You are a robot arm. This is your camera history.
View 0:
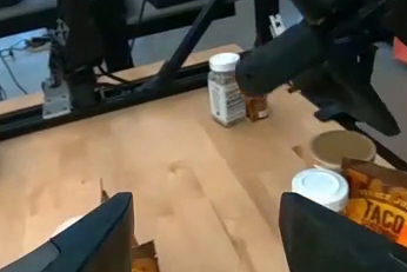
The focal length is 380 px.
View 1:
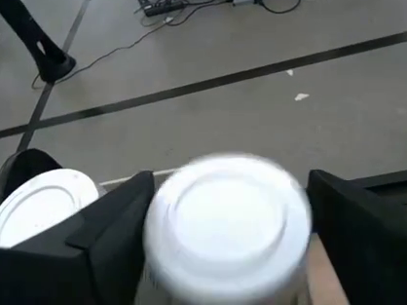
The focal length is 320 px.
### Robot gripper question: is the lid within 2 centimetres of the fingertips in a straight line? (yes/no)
no

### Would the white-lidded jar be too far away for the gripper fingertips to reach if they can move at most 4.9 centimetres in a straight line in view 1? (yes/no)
no

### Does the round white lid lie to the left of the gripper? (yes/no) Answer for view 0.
no

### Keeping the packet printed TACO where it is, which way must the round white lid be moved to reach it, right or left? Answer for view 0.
right

